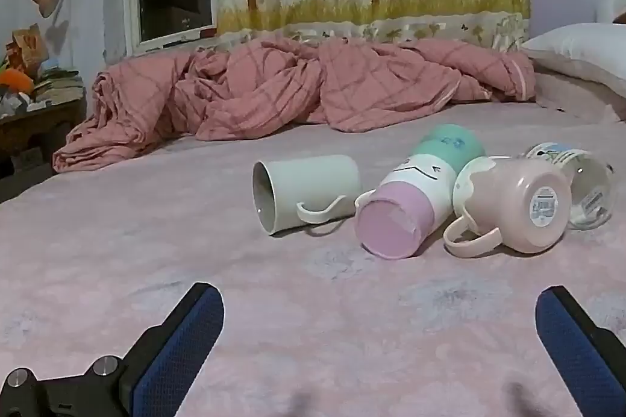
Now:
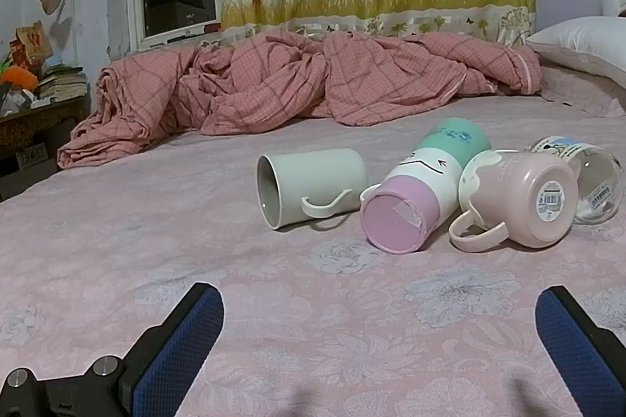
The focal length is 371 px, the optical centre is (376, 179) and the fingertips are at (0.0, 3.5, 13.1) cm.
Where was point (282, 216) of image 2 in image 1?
[278, 221]
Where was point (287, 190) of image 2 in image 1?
[282, 196]
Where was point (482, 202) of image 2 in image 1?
[476, 208]
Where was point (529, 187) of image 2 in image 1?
[523, 193]
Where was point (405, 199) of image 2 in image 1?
[399, 205]
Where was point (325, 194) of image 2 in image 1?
[320, 200]
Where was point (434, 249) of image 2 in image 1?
[428, 255]
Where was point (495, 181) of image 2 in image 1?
[489, 187]
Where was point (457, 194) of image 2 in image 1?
[451, 200]
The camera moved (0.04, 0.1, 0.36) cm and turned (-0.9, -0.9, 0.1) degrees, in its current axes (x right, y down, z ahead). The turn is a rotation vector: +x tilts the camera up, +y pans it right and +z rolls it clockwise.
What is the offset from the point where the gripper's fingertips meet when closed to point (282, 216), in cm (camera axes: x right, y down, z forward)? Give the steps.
Match in image 1: (278, 221)
Lens distortion: small
Corrected for the turn = (278, 221) rotated by (0.9, 0.9, -0.1) degrees = (284, 215)
Shift in x = 284 − 282 = 2 px, too small to triangulate
Depth ≈ 36.6 cm
Right of the camera ≈ -9.5 cm
Down from the camera ≈ 3.7 cm
Offset = (right, down, depth) − fingertips = (-9.5, 3.7, 36.6) − (0.0, 3.5, 13.1) = (-9.5, 0.2, 23.5) cm
Between the fingers? no
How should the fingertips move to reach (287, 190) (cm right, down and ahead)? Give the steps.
Match in image 1: (282, 196)
Lens distortion: small
Corrected for the turn = (282, 196) rotated by (0.9, 0.9, -0.1) degrees = (288, 190)
Shift in x = 288 − 287 = 1 px, too small to triangulate
Depth ≈ 36.2 cm
Right of the camera ≈ -8.9 cm
Down from the camera ≈ 1.1 cm
Offset = (right, down, depth) − fingertips = (-8.9, 1.1, 36.2) − (0.0, 3.5, 13.1) = (-8.9, -2.4, 23.1) cm
Between the fingers? no
